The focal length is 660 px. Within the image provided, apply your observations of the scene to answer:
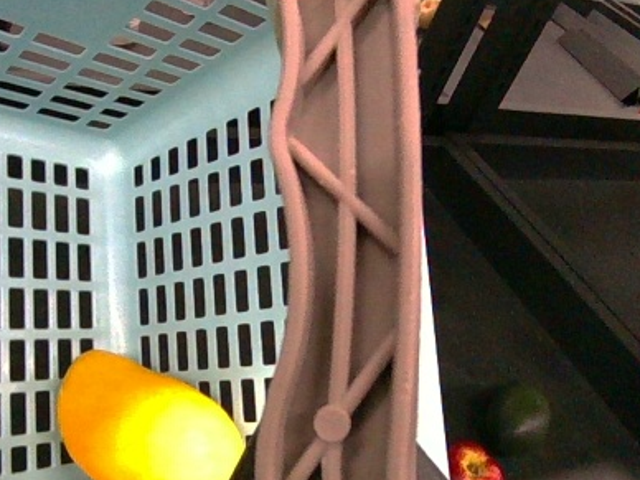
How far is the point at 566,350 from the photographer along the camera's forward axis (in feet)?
2.890

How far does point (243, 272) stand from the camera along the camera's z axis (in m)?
0.312

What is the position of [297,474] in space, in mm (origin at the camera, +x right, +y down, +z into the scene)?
(-2, 25, 68)

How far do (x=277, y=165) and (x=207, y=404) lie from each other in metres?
0.248

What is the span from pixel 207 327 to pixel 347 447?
25.8 centimetres

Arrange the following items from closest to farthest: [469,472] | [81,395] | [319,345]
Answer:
[319,345] < [81,395] < [469,472]

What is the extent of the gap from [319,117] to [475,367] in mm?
763

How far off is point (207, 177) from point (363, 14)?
0.253 metres

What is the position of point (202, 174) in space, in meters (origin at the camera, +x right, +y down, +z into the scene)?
(-0.059, -0.032, 0.325)

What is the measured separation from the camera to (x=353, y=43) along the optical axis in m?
0.078

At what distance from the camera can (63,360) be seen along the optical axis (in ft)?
1.083

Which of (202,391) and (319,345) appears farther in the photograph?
(202,391)

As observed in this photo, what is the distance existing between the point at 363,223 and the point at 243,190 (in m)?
0.243

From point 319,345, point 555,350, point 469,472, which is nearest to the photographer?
point 319,345

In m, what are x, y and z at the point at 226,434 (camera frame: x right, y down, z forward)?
(-0.043, 0.090, 0.296)

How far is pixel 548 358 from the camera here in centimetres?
86.3

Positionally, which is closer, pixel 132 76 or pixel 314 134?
pixel 314 134

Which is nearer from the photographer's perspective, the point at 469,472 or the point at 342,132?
the point at 342,132

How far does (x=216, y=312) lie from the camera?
0.327m

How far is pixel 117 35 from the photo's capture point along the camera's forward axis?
27.9 cm

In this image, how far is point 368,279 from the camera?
0.241ft

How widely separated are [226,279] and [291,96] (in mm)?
242

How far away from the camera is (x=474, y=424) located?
720 mm
